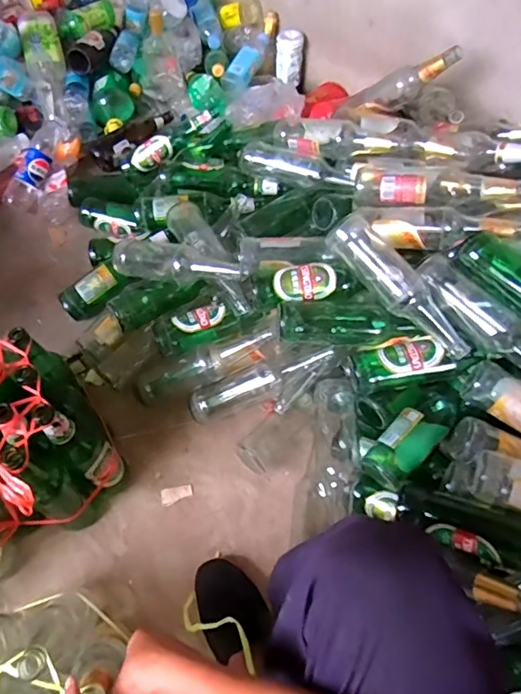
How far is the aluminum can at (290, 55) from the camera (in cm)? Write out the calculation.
Endpoints: (291, 29), (287, 84)
Physical size ≈ 14.2 cm
Apparent size = √((291 − 287)² + (84 − 29)²) = 55 px
Focal length ≈ 510 px
Distance = focal length × physical size ÷ apparent size = 510 × 14.2 ÷ 55 = 131.7 cm
